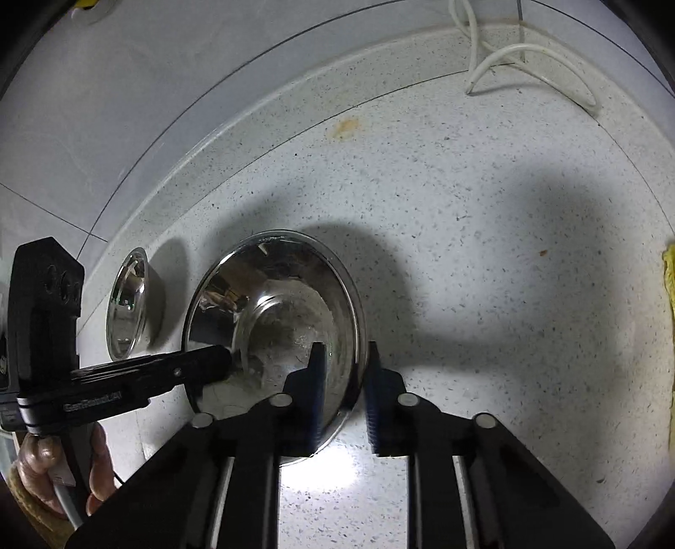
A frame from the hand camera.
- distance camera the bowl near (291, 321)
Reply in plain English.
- That's 154 mm.
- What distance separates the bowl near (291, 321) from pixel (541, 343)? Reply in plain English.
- Around 146 mm.
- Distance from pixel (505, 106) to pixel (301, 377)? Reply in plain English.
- Approximately 249 mm.
